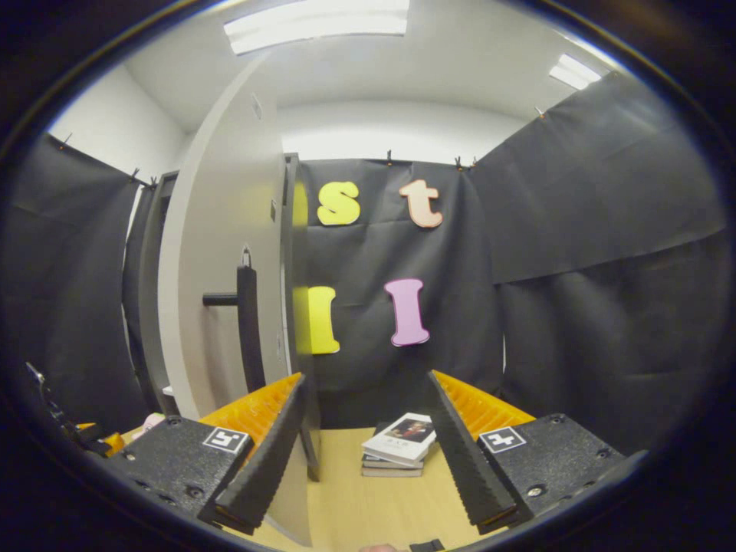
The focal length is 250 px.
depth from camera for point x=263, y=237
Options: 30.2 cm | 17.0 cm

30.2 cm

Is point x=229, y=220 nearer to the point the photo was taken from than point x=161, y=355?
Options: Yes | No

Yes

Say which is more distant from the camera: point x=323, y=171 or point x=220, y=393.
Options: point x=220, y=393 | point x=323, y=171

point x=323, y=171

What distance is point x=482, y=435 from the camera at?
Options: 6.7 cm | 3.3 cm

6.7 cm

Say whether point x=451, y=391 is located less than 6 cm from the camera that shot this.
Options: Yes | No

No

